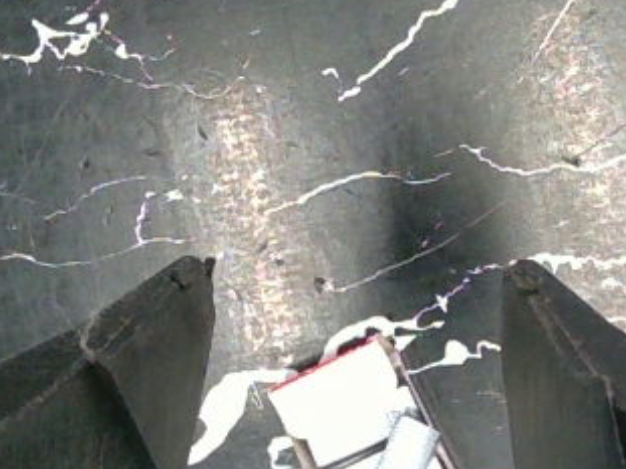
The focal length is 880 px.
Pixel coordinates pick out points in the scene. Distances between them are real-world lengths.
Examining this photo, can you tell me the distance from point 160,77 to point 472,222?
10.0cm

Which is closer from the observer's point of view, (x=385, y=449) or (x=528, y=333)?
(x=528, y=333)

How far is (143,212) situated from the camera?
26.2 centimetres

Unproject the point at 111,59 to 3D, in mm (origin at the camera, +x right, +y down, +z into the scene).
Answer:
(-58, -51, 258)

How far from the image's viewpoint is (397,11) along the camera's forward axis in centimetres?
24.3

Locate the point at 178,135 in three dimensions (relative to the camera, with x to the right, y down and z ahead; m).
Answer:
(-0.039, -0.029, 0.258)

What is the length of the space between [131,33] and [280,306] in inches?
3.57

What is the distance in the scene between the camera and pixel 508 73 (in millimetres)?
240

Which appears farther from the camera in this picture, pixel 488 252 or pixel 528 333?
pixel 488 252

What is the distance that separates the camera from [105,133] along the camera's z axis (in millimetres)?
261

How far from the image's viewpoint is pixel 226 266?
0.26 m

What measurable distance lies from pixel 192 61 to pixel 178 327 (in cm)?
14.2

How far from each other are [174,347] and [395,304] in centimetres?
13.5

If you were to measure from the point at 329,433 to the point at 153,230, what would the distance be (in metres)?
0.08

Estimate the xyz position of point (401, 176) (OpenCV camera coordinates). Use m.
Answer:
(0.026, -0.017, 0.248)

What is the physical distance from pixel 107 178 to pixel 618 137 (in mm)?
148

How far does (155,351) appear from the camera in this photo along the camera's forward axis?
11.7cm

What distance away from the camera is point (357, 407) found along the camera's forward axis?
24.7cm

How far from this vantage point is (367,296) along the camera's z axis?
10.00 inches

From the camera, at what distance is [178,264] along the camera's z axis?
0.15 meters
